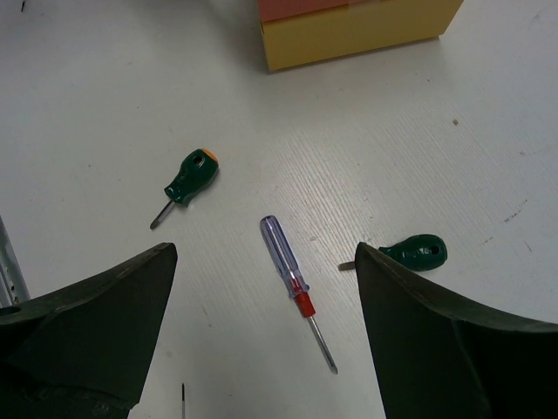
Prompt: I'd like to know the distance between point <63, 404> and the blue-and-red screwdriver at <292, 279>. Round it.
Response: 0.26 m

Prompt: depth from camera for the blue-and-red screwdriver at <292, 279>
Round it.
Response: 0.33 m

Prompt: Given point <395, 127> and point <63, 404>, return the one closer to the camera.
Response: Point <63, 404>

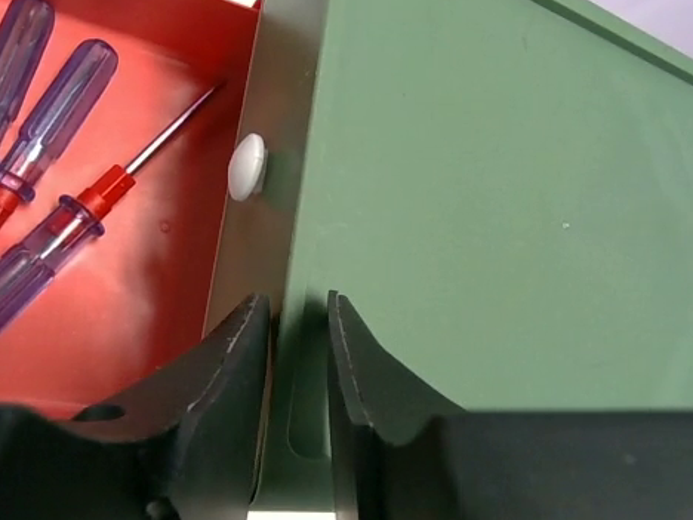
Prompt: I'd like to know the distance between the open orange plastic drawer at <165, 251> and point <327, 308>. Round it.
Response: 0.16 m

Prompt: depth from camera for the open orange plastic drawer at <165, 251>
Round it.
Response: 0.27 m

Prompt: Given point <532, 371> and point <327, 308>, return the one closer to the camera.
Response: Point <327, 308>

